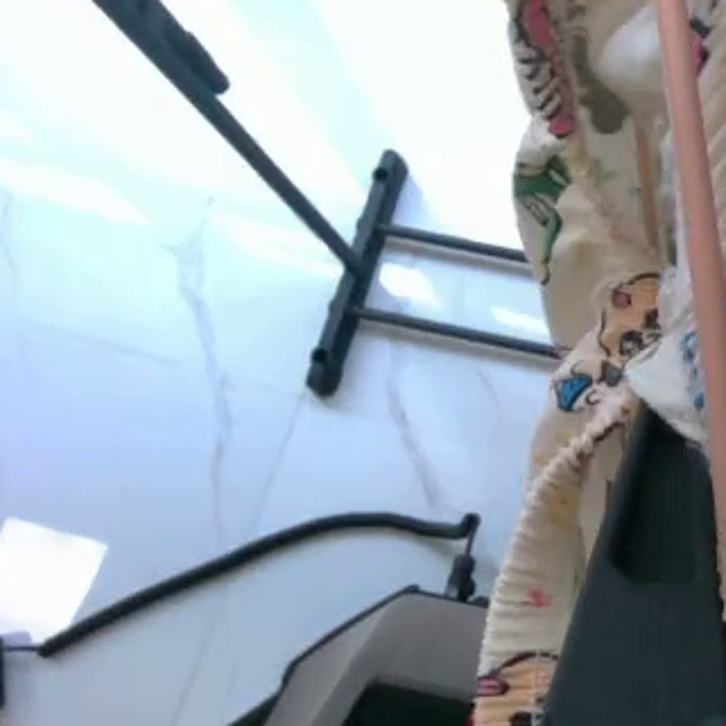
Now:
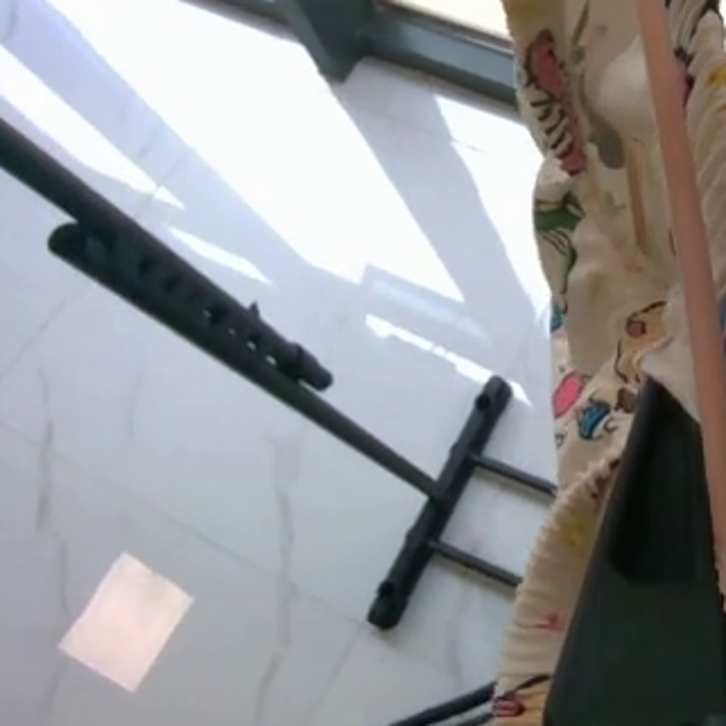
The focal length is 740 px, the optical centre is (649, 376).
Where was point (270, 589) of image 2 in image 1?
[200, 380]
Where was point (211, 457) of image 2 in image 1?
[103, 261]
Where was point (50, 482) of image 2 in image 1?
out of view
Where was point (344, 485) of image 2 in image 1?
[254, 268]
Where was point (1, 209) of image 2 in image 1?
out of view
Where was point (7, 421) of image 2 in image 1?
out of view
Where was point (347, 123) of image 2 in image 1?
out of view
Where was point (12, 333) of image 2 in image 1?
out of view
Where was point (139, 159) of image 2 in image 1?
out of view
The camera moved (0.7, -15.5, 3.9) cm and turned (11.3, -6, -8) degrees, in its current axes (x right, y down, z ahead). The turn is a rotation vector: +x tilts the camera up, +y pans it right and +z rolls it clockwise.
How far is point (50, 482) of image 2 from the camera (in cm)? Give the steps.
In image 1: out of view, so can't triangulate
Estimated depth ~ 100.5 cm
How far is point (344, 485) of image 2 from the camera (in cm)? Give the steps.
In image 1: (254, 268)
Lens distortion: small
Corrected for the turn = (254, 268) rotated by (-11.3, 6, 8) degrees = (361, 371)
Shift in y = 371 - 485 = -114 px
Pixels from centre = 371 - 376 = -5 px
Depth = (focal length * move down - pixels from centre * move ahead) / shift = (740 * (-15.5) - (-5) * 3.9) / (-114) = (-11470 - (-19.5)) / (-114) = -11450.5 / (-114) = 100.4 cm
